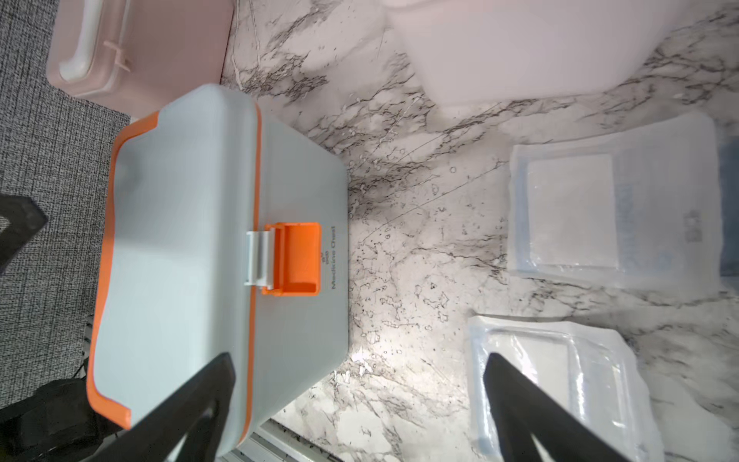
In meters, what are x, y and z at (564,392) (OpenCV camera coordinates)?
(0.144, 0.111, 0.181)

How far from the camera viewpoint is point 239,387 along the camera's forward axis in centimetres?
15.3

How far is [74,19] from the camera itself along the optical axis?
1.040 feet

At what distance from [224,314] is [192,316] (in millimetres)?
18

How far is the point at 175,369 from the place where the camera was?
152mm

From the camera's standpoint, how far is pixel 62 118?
537 mm

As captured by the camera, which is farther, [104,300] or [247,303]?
[104,300]

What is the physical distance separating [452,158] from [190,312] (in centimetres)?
23.1

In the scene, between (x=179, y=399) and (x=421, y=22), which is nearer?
(x=179, y=399)

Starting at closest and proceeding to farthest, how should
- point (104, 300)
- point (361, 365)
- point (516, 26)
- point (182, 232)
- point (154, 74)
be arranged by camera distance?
point (516, 26) < point (182, 232) < point (104, 300) < point (361, 365) < point (154, 74)

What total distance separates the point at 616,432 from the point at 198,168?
1.023ft

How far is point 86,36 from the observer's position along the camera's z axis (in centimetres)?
29.6

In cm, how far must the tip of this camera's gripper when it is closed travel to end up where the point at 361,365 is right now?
18.3

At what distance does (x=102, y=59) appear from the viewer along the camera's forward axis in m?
0.303

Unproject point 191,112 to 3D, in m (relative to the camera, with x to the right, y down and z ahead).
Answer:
(-0.112, -0.070, 0.172)

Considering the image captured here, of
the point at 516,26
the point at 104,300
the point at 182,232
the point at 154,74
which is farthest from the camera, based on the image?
the point at 154,74

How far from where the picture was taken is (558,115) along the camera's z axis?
0.204 metres

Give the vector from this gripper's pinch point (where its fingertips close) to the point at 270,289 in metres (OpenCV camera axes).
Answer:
(-0.058, -0.011, 0.071)

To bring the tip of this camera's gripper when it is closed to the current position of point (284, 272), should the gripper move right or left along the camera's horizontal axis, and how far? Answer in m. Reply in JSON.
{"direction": "left", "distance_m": 0.051}

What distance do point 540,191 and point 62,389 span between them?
0.590 m

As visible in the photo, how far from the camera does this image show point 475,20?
140 millimetres

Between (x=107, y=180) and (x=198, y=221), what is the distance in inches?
26.37

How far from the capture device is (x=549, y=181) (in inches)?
7.85

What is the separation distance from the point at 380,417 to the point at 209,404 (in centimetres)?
21.2

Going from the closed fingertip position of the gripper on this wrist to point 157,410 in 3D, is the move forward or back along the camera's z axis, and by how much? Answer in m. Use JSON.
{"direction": "back", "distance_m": 0.027}

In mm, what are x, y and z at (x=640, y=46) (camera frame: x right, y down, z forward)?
(160, -94, 147)

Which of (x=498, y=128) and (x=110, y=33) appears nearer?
(x=498, y=128)
